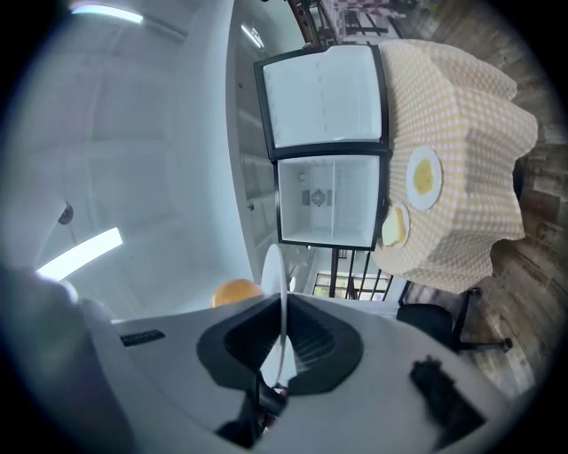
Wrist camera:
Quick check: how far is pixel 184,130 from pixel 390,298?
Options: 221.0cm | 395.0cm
395.0cm
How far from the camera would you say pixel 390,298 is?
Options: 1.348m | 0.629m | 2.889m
1.348m
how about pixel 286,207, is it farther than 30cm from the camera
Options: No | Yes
Yes
